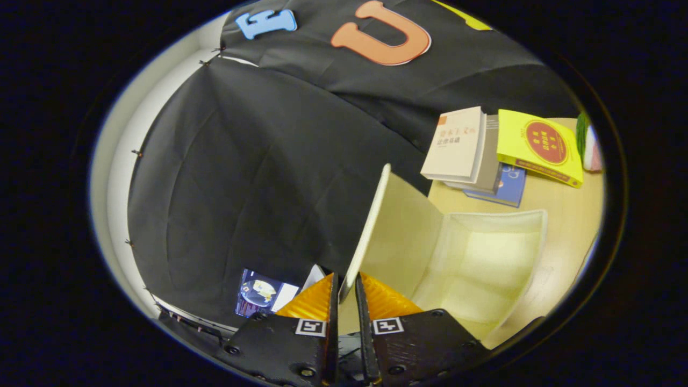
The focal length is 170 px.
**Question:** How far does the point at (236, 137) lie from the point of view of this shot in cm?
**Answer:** 55 centimeters

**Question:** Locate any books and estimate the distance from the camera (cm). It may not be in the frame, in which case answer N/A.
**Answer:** (472, 150), 33 centimeters

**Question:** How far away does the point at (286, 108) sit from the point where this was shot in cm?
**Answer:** 60 centimeters

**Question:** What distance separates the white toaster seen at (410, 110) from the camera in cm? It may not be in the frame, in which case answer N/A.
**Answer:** N/A

